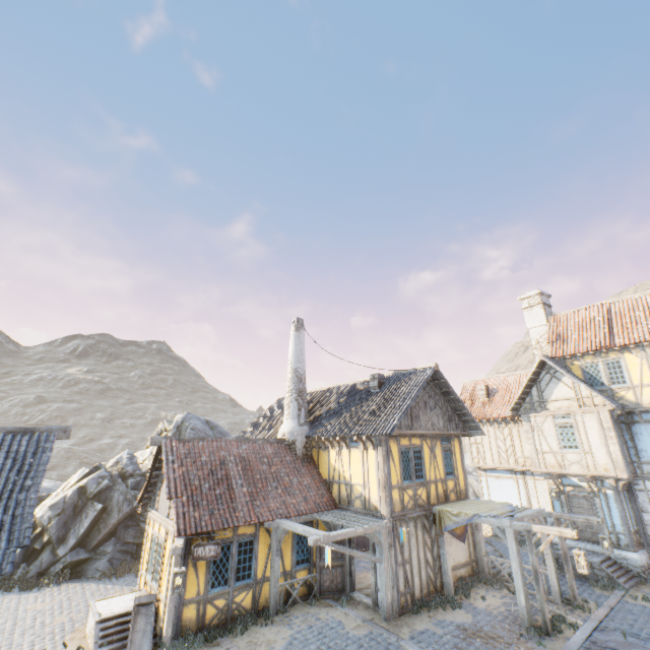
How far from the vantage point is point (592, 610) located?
1132cm

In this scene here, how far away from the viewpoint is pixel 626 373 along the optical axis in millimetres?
15734

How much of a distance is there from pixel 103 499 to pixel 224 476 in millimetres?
9250

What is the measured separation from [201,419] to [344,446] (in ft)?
40.8

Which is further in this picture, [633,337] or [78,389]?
[78,389]

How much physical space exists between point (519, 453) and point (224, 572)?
1733 centimetres

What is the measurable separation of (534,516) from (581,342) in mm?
10061

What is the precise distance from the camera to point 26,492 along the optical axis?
846cm

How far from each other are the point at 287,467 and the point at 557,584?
36.2 ft

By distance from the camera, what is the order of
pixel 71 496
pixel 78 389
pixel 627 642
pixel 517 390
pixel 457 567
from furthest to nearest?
pixel 78 389
pixel 517 390
pixel 71 496
pixel 457 567
pixel 627 642

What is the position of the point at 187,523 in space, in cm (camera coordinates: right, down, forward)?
(-439, 633, 1037)

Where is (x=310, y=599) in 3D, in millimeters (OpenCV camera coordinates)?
(-539, 10058, 11898)

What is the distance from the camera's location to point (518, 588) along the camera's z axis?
10.6m

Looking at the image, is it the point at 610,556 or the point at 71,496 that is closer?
the point at 610,556

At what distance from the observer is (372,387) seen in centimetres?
1611

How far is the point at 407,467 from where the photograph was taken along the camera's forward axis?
43.5 ft

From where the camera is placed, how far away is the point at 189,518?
10523mm

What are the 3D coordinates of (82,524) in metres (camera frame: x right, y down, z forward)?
(-11.65, 9.60, 15.63)

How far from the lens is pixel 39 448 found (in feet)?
31.1

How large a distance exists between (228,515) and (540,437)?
16.4 metres

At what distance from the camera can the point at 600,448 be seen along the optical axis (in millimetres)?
15516

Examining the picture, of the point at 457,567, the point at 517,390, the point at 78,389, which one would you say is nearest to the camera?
the point at 457,567
